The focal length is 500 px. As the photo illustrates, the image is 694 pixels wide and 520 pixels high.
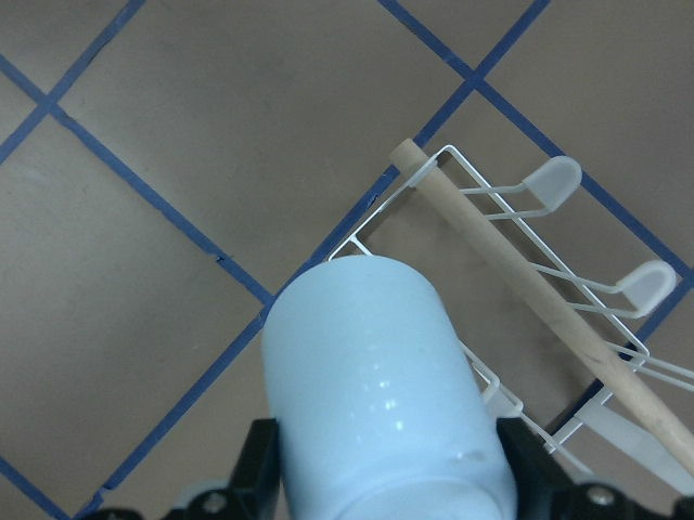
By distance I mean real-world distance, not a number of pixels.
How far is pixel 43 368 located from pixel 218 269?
16.0 cm

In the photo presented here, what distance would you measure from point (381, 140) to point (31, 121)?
275 mm

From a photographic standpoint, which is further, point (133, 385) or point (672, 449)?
point (133, 385)

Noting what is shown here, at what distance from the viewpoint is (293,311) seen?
0.580 ft

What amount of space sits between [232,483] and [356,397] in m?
0.041

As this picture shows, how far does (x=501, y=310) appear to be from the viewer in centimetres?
39.9

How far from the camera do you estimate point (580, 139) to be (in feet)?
1.303

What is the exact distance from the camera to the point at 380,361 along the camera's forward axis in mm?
149

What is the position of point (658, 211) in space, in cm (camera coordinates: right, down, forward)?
(24.5, -3.9, 39.6)

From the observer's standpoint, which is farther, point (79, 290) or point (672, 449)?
point (79, 290)

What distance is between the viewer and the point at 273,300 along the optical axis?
398 mm

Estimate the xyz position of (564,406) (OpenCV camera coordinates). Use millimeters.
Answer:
(171, 115, 398)

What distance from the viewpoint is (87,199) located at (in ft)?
1.299

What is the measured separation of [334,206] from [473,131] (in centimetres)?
12.4

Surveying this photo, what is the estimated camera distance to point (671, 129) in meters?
0.395

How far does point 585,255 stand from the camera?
1.305 ft

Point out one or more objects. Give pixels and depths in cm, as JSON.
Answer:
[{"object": "rack", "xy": [554, 183], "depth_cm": 24.4}, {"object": "cup", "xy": [380, 390], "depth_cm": 14.2}]

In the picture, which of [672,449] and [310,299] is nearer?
[310,299]
